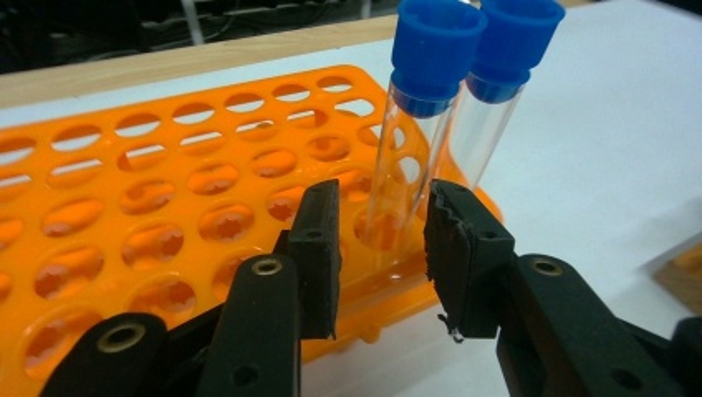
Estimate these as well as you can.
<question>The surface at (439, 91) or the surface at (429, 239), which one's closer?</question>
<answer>the surface at (439, 91)</answer>
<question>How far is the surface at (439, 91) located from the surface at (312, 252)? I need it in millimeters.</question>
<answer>around 41 millimetres</answer>
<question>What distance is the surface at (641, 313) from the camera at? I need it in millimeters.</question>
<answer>around 152 millimetres</answer>
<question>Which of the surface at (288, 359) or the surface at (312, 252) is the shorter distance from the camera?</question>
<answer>the surface at (288, 359)</answer>
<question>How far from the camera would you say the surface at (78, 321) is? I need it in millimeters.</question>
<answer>around 95 millimetres</answer>
